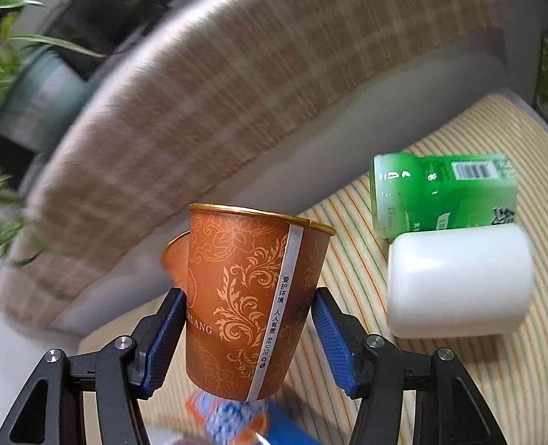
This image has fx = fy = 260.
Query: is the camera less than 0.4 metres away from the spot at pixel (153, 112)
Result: yep
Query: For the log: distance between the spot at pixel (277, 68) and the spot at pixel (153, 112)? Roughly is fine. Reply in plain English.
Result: The straight-line distance between the spot at pixel (277, 68) and the spot at pixel (153, 112) is 0.10 metres.
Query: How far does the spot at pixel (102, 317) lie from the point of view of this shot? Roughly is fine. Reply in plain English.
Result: Looking through the camera, the spot at pixel (102, 317) is about 0.37 metres away.
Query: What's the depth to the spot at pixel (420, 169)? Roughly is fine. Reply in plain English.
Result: The spot at pixel (420, 169) has a depth from the camera of 0.15 metres.
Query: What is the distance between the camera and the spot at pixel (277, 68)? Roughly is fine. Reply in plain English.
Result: The camera sees the spot at pixel (277, 68) at a depth of 0.18 metres.
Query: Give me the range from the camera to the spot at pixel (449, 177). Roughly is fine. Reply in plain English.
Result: From where the picture was taken, the spot at pixel (449, 177) is about 0.14 metres away.
